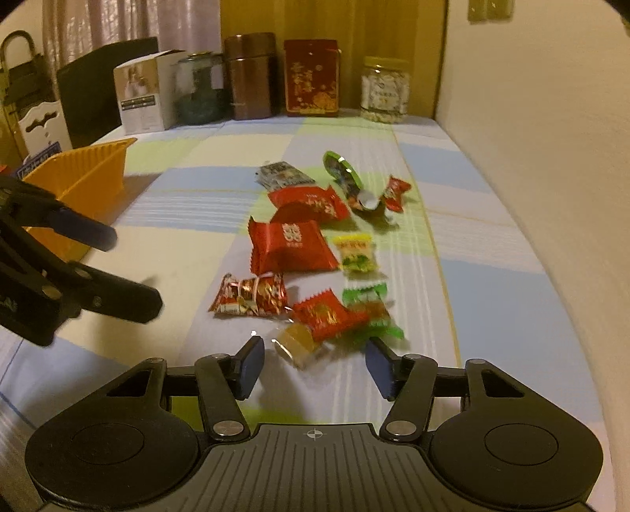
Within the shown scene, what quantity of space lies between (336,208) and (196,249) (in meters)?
0.127

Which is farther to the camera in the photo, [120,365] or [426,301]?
[426,301]

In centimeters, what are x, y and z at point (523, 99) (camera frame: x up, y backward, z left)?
(20.7, -23.6, -25.1)

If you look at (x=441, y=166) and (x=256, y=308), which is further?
(x=441, y=166)

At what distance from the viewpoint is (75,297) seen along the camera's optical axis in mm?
84

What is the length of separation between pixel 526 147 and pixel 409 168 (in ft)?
0.535

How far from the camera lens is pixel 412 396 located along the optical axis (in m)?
0.071

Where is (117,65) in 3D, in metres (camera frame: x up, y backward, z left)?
(0.657, -0.596, 0.613)

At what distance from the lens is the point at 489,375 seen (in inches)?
3.03

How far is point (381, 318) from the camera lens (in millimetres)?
171

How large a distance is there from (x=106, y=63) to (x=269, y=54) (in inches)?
23.52

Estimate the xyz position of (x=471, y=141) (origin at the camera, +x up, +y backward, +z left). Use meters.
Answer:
(0.220, -0.402, -0.265)

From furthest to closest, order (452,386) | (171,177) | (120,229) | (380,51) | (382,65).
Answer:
1. (380,51)
2. (382,65)
3. (171,177)
4. (120,229)
5. (452,386)

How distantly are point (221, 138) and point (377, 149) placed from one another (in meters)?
0.272

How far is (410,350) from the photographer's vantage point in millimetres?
170

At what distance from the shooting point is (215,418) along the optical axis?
61 millimetres

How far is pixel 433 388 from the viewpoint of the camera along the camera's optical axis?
0.243ft

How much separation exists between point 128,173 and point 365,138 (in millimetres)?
397

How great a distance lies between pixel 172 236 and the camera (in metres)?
0.258

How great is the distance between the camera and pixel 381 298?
188 mm

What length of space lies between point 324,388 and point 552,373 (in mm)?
162

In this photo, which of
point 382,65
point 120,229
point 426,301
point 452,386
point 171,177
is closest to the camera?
point 452,386

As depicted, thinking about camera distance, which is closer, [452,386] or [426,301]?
[452,386]
